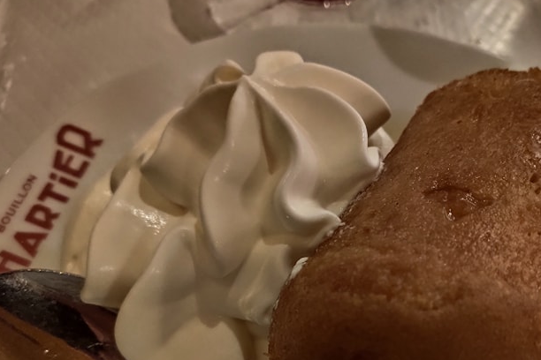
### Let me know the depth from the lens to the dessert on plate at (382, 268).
0.203 meters.

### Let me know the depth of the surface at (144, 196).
0.250 meters.

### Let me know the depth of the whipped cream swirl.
0.237 meters.

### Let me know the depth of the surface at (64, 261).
0.250 meters.

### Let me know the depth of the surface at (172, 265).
0.236 meters.

